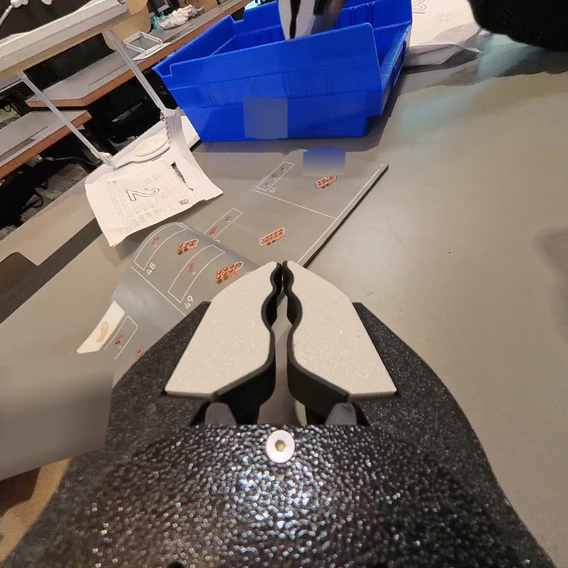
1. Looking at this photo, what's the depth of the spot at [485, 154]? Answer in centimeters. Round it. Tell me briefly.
Looks like 23 cm.
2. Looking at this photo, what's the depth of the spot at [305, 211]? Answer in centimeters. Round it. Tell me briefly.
Looks like 24 cm.
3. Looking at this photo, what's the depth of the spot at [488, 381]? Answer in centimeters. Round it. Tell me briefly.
Looks like 14 cm.
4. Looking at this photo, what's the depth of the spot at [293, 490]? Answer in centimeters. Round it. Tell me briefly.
Looks like 4 cm.
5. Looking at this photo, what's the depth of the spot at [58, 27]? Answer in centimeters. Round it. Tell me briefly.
Looks like 30 cm.
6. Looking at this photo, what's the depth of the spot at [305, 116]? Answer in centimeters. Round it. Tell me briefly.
Looks like 30 cm.
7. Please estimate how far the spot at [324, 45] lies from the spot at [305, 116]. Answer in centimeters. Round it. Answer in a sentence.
It's about 7 cm.
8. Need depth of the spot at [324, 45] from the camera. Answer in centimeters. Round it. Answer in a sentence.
I'd say 23 cm.
